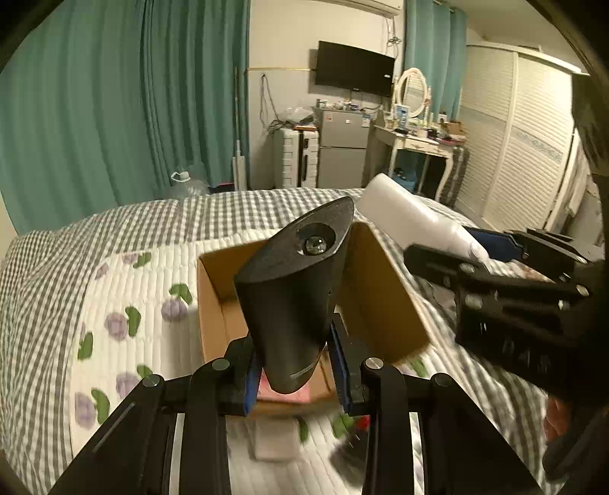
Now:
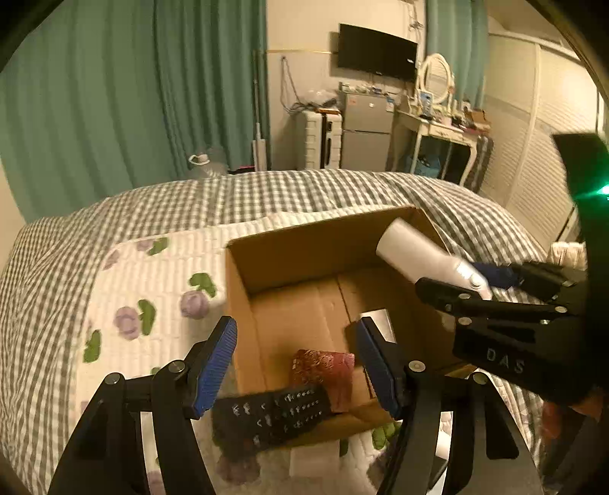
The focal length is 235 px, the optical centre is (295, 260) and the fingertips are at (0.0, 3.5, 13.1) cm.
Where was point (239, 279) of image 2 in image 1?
[211, 287]
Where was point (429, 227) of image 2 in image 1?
[374, 241]
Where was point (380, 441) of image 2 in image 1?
[340, 431]
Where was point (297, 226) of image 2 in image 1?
[262, 240]
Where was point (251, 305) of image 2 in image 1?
[221, 309]
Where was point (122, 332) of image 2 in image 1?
[111, 334]
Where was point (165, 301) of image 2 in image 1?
[148, 307]
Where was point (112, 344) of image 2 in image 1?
[103, 344]
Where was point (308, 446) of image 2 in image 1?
[265, 424]
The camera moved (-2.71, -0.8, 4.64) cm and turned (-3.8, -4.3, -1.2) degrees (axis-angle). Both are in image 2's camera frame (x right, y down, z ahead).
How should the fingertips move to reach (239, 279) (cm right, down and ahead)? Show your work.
Same point in image 1: (211, 287)
Lens distortion: too large to triangulate
Depth: about 24.5 cm
Right of the camera: about -6.0 cm
Down from the camera: about 2.1 cm
Offset = (right, down, depth) - fingertips = (-6.0, 2.1, 24.5) - (0.0, 3.5, 13.1) = (-6.0, -1.4, 11.4) cm
Is that point where the fingertips would close? no
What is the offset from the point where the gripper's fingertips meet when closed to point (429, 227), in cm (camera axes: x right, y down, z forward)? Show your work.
Same point in image 1: (374, 241)
Lens distortion: too large to triangulate
Depth: about 22.7 cm
Right of the camera: about 14.9 cm
Down from the camera: about -3.7 cm
Offset = (right, down, depth) - fingertips = (14.9, -3.7, 22.7) - (0.0, 3.5, 13.1) = (14.9, -7.2, 9.6) cm
Is that point where the fingertips would close? no
